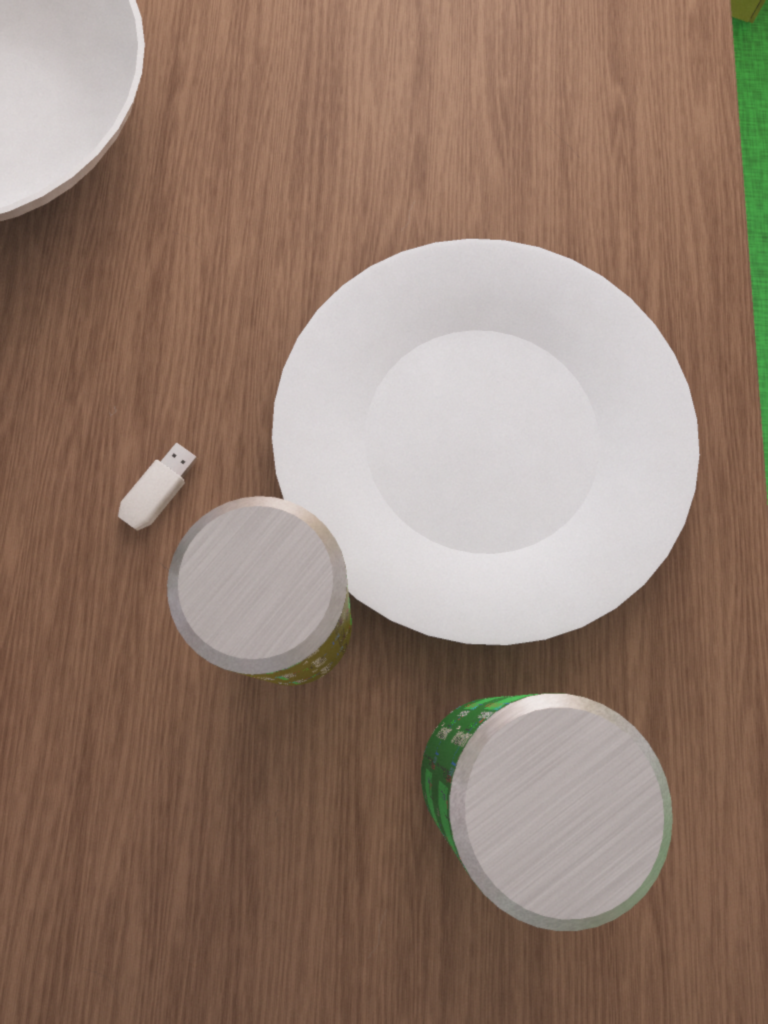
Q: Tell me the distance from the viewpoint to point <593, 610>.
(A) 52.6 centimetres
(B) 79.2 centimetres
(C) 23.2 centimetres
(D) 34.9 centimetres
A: D
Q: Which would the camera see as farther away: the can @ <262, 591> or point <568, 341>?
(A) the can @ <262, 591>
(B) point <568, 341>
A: B
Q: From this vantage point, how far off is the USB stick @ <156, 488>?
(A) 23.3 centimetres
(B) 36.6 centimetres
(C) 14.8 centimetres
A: B
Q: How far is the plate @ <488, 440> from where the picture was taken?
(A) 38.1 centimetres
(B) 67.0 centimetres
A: A
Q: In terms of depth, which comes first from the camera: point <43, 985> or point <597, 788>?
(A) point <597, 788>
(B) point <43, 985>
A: A
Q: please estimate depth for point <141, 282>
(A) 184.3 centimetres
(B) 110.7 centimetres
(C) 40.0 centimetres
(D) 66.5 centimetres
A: C
